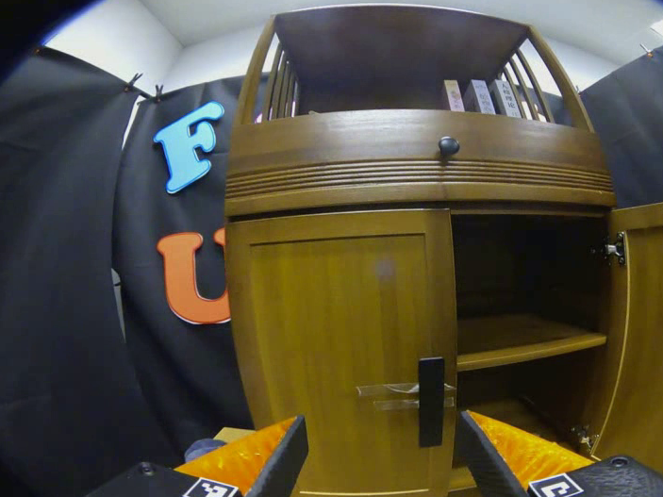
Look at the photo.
Point column 465, row 142 lies at roughly three hundred twenty-eight millimetres from the camera.
Behind point column 448, row 323, at a greater camera distance, sits point column 143, row 175, by four hundred ninety-four millimetres.
Going straight from point column 637, row 232 to the shoe cabinet @ column 419, row 165 covers three hundred eleven millimetres.
Out of point column 375, row 434 and point column 227, row 425, closest to the camera is point column 375, row 434.
